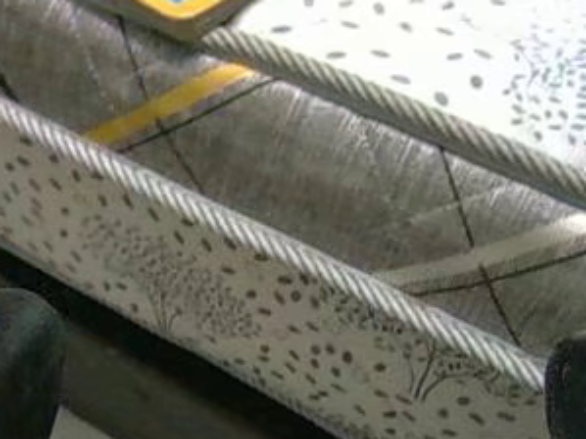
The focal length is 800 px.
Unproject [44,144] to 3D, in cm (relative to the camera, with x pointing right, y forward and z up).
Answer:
(-11.3, 36.2, 3.3)

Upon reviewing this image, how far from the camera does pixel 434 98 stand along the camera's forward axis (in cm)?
30.4

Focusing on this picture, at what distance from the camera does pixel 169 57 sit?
1.054 feet

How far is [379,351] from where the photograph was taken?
0.342 metres

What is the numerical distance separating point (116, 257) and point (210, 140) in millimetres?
112

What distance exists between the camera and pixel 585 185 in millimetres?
279

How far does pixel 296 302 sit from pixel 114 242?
0.105 metres

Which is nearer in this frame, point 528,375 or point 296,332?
point 528,375

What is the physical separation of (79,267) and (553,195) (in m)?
0.263

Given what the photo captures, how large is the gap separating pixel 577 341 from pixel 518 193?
19.4 centimetres

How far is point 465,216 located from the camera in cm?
28.9

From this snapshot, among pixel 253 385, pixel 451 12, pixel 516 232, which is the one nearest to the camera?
pixel 516 232

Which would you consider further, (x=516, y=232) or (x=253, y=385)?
(x=253, y=385)

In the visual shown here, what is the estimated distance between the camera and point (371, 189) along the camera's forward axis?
0.986ft

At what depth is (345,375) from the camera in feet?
1.211

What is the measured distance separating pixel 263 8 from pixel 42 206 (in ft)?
0.525

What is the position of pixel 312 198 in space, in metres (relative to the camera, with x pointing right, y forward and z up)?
(0.007, 0.314, 0.007)

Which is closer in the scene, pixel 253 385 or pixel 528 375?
pixel 528 375

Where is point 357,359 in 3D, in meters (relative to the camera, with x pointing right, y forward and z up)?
(0.028, 0.355, -0.063)

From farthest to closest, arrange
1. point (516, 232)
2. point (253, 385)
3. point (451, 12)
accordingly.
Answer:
point (253, 385) → point (451, 12) → point (516, 232)

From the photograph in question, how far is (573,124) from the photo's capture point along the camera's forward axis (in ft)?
0.981

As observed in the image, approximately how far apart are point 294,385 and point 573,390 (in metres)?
0.317

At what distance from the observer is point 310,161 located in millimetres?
308
